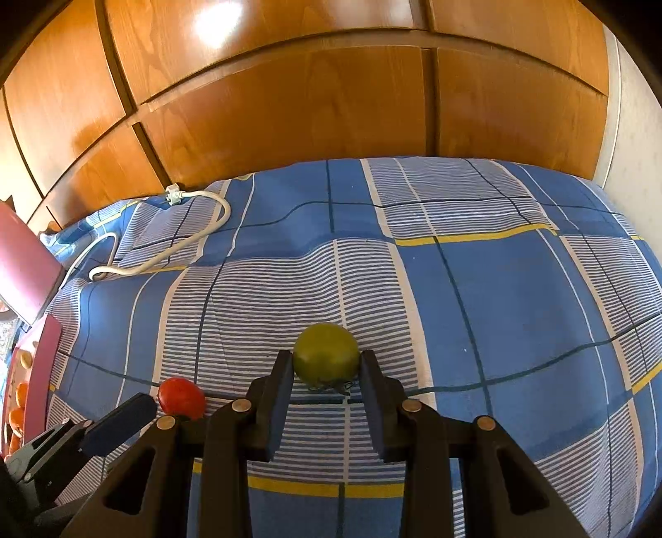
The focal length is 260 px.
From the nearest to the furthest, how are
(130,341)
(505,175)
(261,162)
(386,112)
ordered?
(130,341), (505,175), (386,112), (261,162)

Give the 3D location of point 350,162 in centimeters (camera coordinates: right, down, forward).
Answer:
(2.7, -13.7, 25.1)

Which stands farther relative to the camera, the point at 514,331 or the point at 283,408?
the point at 514,331

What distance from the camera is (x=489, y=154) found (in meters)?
0.261

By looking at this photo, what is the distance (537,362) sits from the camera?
101mm

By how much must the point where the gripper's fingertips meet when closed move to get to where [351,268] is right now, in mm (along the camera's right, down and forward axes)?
(15, -49, 25)

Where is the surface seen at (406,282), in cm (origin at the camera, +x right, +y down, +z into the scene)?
(5.0, -0.4, 15.2)

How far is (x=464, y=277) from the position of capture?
147mm

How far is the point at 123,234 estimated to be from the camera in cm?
28.6

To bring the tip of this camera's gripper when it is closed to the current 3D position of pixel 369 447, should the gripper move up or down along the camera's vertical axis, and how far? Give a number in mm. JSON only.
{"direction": "down", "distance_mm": 35}

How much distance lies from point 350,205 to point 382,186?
0.046 m

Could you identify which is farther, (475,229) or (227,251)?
(227,251)

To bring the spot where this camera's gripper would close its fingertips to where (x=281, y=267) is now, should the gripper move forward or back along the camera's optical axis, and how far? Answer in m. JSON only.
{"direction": "forward", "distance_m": 0.045}

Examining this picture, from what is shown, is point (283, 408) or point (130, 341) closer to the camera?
point (283, 408)

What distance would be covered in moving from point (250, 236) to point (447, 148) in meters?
0.269

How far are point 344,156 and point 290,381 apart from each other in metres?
0.281

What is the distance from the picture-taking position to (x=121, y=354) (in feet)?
0.498

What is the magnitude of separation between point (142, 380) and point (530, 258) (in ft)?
0.963

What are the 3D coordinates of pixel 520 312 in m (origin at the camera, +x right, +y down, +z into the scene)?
(0.120, 0.014, 0.122)

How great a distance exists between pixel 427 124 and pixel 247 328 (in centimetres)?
30.2

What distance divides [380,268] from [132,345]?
19.6cm

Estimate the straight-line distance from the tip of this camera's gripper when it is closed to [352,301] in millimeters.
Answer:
34

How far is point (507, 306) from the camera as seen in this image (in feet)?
0.418

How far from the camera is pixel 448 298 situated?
141 mm

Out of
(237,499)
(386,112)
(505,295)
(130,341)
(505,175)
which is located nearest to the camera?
(237,499)

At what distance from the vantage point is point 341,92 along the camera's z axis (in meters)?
0.225

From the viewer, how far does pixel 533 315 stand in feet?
0.385
